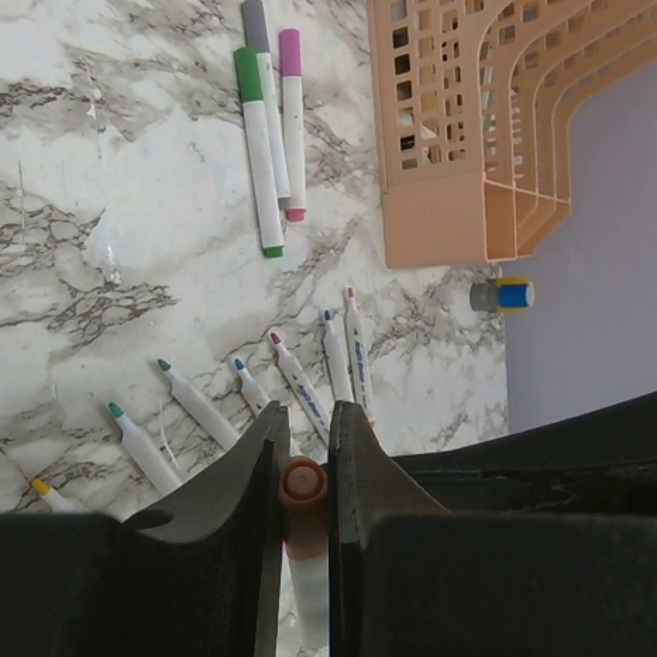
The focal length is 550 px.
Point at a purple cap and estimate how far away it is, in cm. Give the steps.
Pixel: (292, 62)
Edges: (290, 28), (290, 75)
Size in pixels = 75 - 28 = 47 px
Real size ≈ 3.0 cm
Distance from the camera = focal length × real size / size in pixels = 550 × 3.0 / 47 = 35.1 cm
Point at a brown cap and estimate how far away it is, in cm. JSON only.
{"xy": [303, 480], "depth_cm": 11.3}
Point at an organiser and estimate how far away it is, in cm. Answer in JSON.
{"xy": [467, 85], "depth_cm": 41.7}
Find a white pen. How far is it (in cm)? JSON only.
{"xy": [198, 405], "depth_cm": 29.4}
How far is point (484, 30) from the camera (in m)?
0.405
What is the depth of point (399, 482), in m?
0.089
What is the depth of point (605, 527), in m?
0.034
